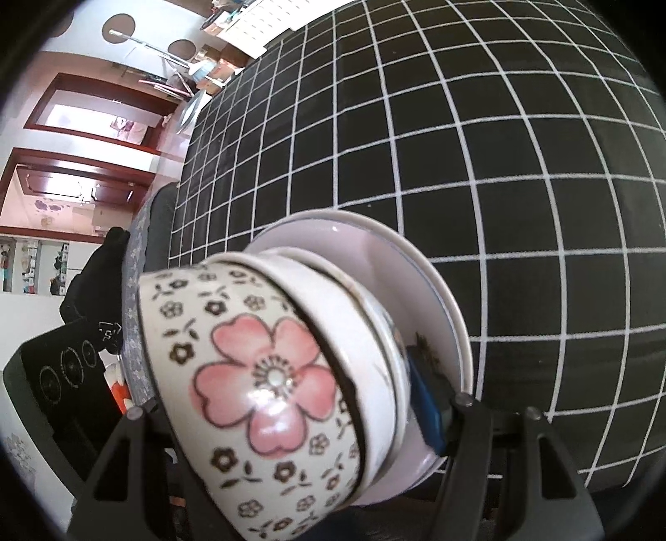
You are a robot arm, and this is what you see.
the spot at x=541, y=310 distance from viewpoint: 11 centimeters
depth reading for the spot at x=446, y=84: 14 centimeters
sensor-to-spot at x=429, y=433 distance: 8 centimeters
